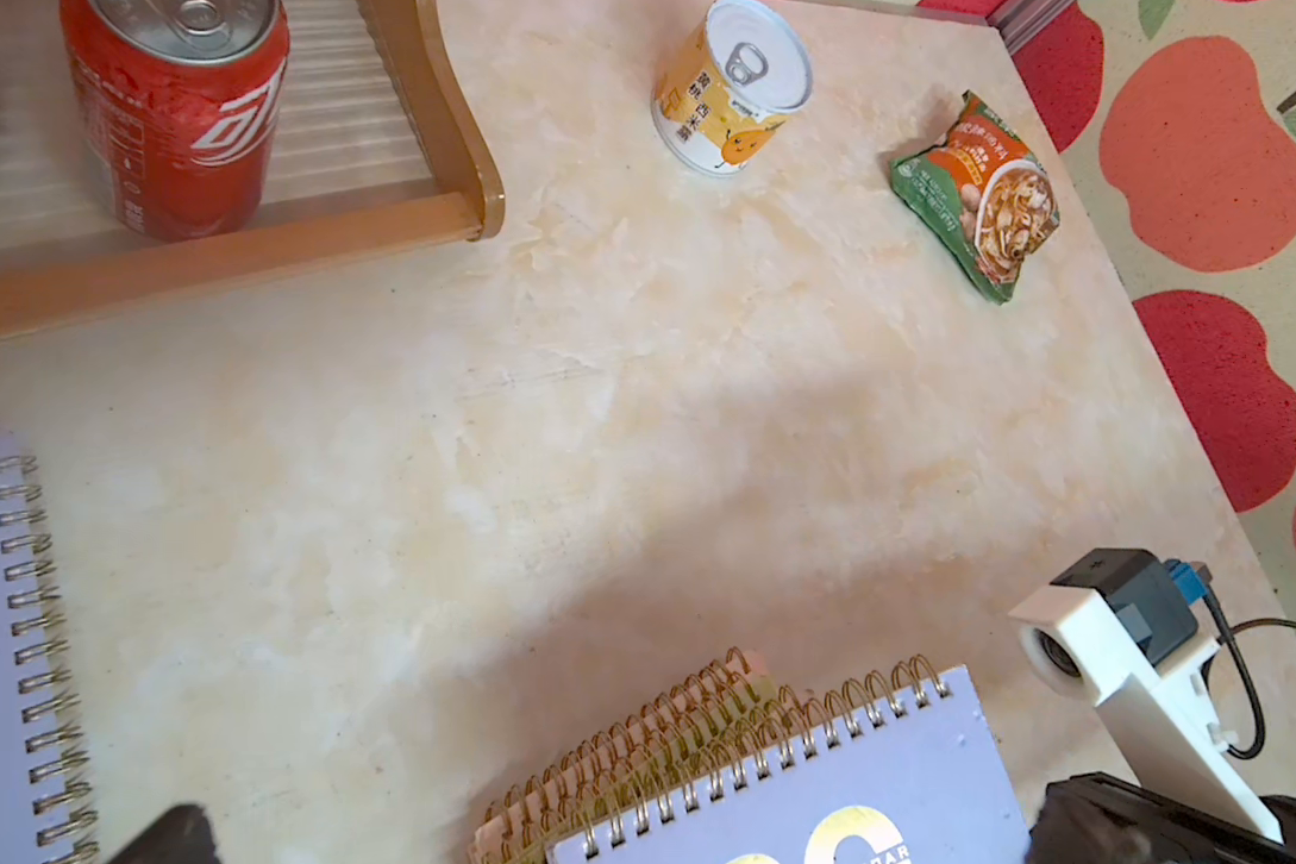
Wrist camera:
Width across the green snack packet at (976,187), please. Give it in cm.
About 10.8 centimetres.
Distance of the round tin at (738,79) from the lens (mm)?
Depth: 439 millimetres.
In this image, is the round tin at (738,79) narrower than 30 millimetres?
no
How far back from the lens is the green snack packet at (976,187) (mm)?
I'd estimate 563 millimetres.
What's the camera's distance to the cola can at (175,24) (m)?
Estimated at 0.235 metres.
